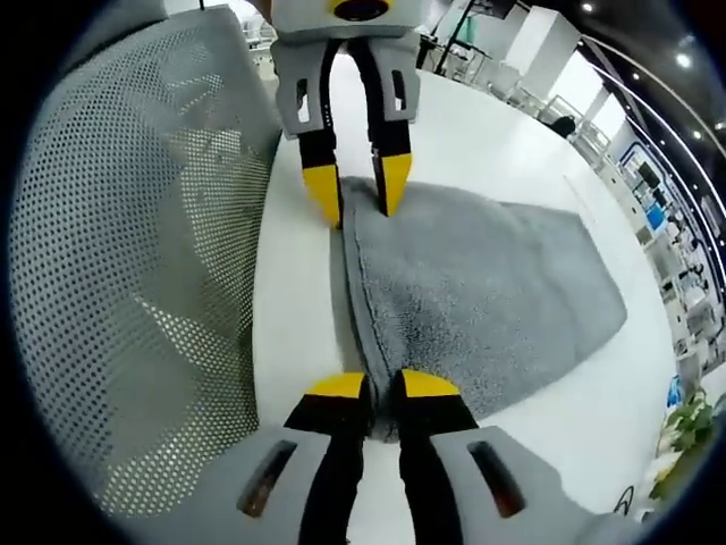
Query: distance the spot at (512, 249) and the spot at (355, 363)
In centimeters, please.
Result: 16.4
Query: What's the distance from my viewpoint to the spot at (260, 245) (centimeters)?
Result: 15.4
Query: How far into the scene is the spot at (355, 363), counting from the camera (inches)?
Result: 5.2
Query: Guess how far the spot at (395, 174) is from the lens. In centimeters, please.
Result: 15.3
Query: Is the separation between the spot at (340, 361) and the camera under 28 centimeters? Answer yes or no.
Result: yes
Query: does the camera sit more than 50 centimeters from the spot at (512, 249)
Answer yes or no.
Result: no
